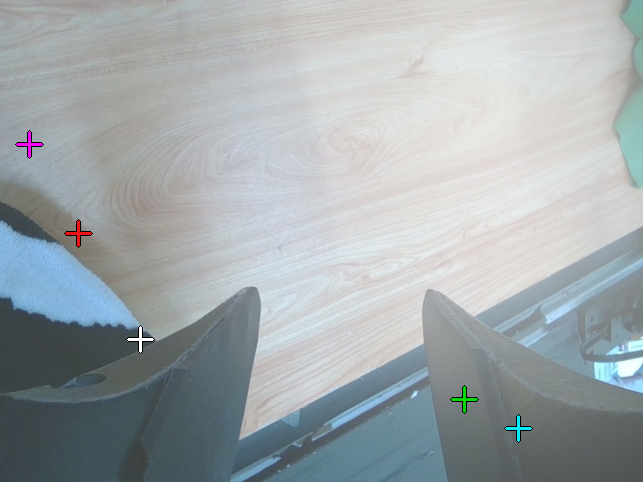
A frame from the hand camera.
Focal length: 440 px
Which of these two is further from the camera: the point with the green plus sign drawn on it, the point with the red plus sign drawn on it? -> point with the red plus sign drawn on it
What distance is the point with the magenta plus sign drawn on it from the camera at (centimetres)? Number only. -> 20.6
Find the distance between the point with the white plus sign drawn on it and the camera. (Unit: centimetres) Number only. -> 19.7
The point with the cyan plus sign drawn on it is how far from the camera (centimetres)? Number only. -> 6.6
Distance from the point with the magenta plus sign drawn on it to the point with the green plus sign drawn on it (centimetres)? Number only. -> 21.5
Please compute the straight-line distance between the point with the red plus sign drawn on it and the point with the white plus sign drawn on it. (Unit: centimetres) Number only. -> 6.8
